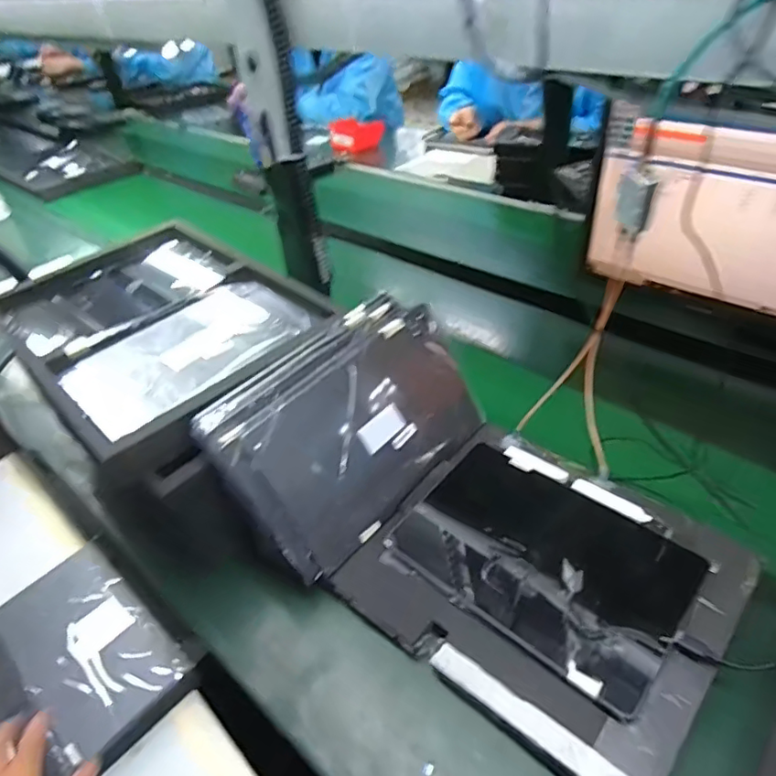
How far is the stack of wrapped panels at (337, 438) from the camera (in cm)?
58.2
